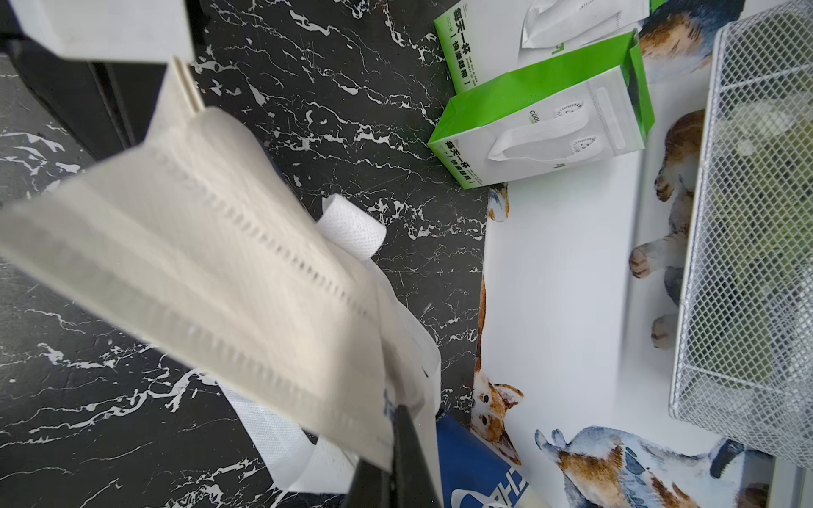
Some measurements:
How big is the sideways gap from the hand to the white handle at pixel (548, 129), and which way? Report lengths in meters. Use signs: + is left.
-0.181
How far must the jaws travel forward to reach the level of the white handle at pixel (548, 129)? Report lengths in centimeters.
30.5
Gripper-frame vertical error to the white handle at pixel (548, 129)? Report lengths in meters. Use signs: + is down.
-0.064
